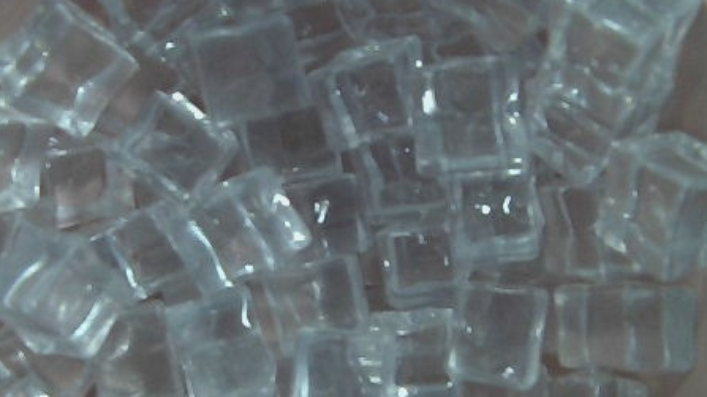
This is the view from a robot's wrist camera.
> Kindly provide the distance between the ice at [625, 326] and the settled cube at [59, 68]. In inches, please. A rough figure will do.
6 inches
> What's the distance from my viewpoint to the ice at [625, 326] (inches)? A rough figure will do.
7 inches
